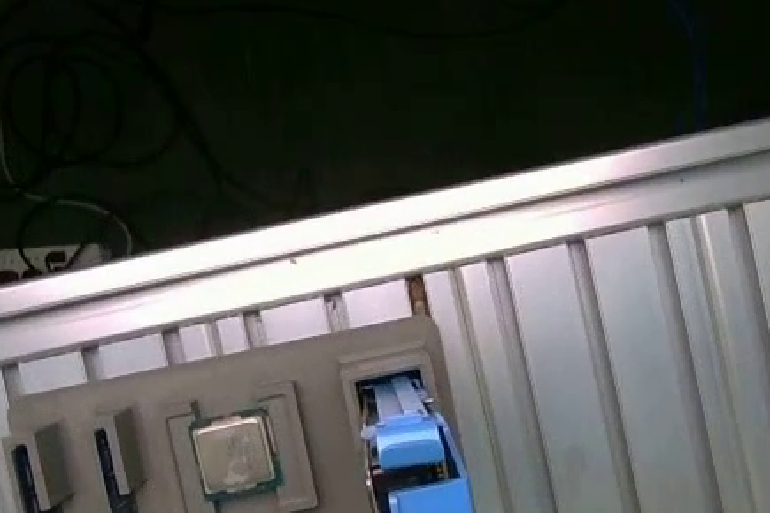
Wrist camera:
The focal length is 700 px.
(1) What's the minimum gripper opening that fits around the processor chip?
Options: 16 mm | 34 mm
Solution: 34 mm
